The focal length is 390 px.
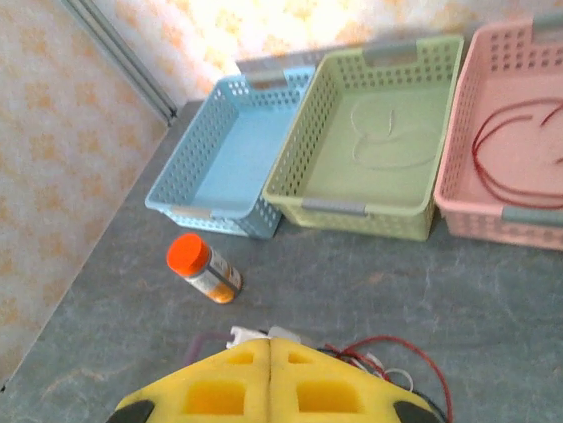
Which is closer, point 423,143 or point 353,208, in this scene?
point 353,208

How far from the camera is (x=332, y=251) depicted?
0.52 m

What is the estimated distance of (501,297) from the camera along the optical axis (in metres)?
0.41

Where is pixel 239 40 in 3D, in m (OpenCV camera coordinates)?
(-0.076, -0.308, 0.699)

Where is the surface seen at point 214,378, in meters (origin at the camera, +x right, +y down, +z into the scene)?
(-0.012, 0.030, 0.071)

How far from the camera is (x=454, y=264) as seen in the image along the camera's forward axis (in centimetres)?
44.8

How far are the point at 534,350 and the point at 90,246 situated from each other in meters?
0.79

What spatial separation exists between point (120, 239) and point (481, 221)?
23.61 inches

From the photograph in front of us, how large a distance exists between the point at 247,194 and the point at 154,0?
0.39 meters

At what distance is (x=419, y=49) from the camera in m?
0.56

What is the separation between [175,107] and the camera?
3.085ft

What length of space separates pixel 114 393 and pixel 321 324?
312 mm

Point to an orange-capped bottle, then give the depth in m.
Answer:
[204,267], 0.480 m

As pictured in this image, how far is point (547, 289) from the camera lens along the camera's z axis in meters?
0.40

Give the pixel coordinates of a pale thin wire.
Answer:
(392, 124)

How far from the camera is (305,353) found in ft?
0.27

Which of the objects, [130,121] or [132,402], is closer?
[132,402]

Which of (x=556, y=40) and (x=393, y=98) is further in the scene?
(x=393, y=98)

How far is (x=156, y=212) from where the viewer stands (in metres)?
0.72
